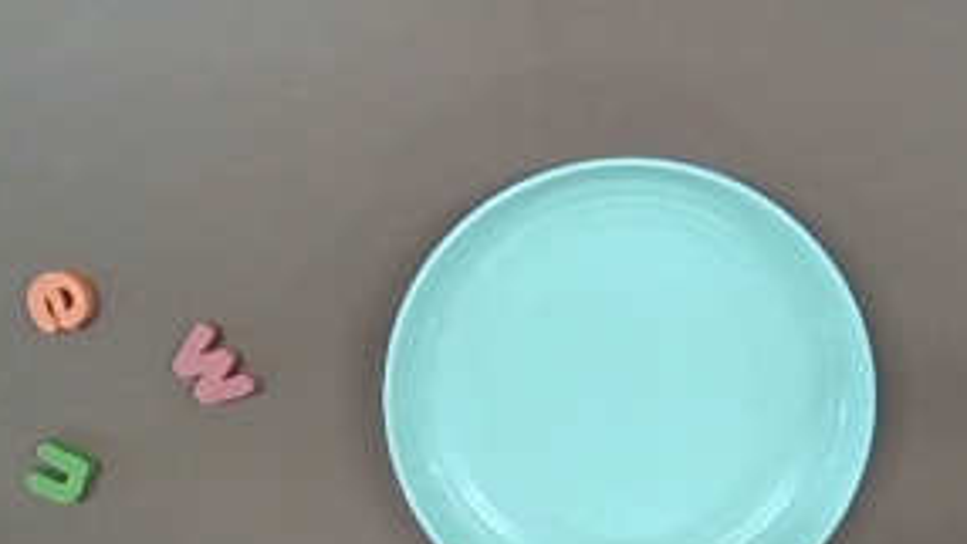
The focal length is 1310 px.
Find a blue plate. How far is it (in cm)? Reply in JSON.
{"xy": [627, 376], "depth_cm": 54.7}
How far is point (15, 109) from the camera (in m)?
0.543
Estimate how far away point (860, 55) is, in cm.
52.6
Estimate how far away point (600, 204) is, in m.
0.530
